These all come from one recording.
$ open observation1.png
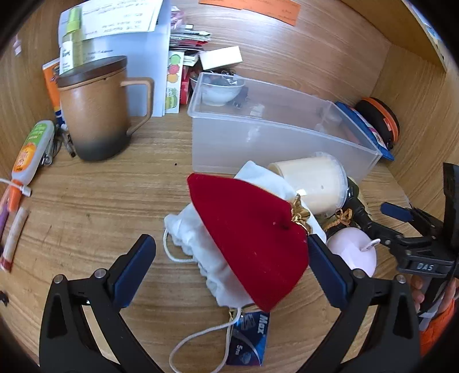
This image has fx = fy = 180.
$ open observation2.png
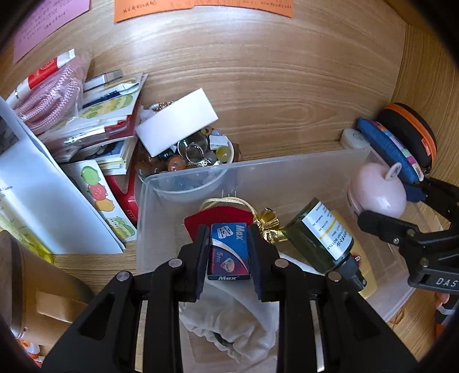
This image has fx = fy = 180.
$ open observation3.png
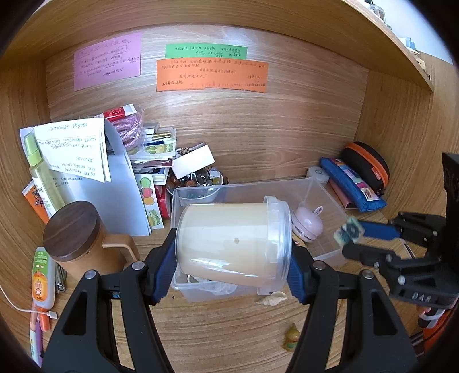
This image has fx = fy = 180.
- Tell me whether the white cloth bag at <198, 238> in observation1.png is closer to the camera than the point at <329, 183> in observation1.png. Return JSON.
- {"estimate": true}
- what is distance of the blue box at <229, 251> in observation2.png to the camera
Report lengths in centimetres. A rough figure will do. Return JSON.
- {"estimate_cm": 10}
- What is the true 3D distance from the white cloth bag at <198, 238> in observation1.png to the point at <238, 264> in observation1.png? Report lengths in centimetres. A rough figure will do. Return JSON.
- {"estimate_cm": 3}
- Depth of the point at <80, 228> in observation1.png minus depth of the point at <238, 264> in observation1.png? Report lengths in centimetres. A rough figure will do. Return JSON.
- {"estimate_cm": 2}
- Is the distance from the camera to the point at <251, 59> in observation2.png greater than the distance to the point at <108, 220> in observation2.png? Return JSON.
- {"estimate": true}
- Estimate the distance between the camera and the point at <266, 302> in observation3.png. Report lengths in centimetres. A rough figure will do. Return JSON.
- {"estimate_cm": 19}
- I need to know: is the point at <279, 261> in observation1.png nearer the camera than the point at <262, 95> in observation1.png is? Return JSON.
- {"estimate": true}
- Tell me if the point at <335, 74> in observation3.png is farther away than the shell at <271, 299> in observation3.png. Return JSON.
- {"estimate": true}
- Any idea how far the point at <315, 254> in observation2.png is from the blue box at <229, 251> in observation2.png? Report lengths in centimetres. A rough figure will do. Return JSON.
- {"estimate_cm": 6}
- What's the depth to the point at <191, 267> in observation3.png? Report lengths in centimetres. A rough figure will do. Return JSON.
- {"estimate_cm": 10}
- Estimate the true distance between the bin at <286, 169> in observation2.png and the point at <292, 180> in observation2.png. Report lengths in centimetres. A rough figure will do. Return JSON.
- {"estimate_cm": 2}
